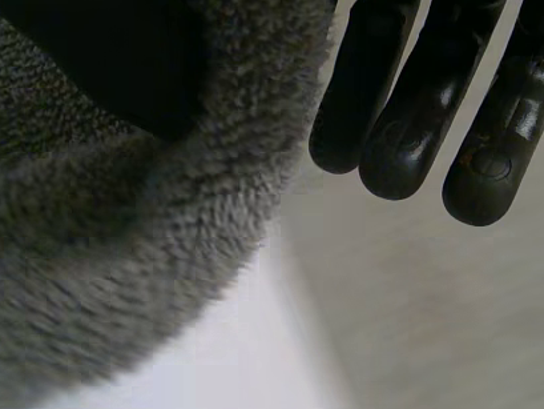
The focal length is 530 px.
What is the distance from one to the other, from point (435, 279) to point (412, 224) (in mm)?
66

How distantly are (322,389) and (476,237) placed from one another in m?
0.245

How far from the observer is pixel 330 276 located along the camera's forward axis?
63.1 centimetres

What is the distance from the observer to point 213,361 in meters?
0.472

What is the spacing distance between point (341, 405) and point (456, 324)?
0.170 meters

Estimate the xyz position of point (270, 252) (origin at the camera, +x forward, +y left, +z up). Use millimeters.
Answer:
(616, 1, -56)

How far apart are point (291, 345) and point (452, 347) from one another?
0.181 meters

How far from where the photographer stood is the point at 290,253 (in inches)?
25.57

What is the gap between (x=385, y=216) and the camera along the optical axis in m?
0.594

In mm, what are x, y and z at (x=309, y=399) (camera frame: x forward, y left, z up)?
(566, -41, -212)

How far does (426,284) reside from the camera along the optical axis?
0.580 meters

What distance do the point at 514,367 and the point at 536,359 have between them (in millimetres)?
26

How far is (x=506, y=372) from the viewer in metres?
0.549

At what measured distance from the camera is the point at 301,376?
1.873 ft

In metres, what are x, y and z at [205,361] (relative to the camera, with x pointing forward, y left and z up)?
(0.465, 0.058, -0.138)

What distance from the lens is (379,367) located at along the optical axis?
2.014 feet

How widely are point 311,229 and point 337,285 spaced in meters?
0.074

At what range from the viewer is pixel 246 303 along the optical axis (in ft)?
1.772
